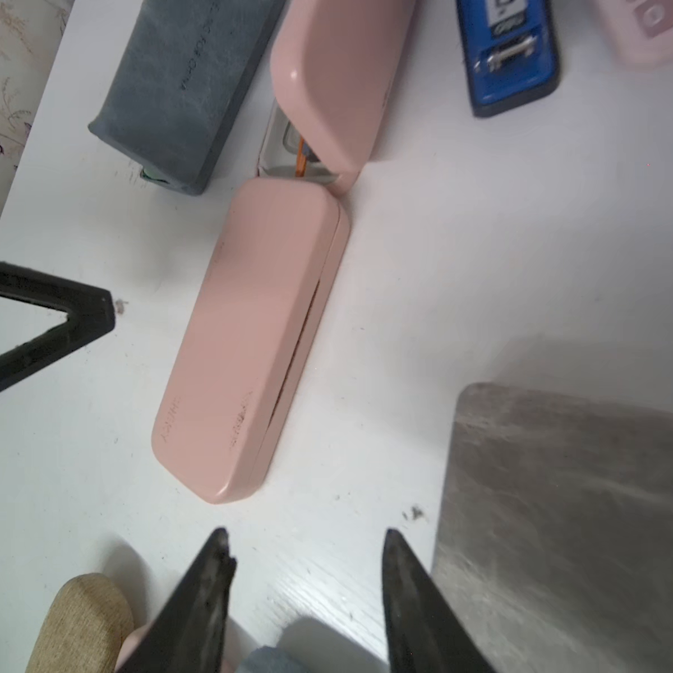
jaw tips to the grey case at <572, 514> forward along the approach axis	0.6 inches
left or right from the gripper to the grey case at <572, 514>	Right
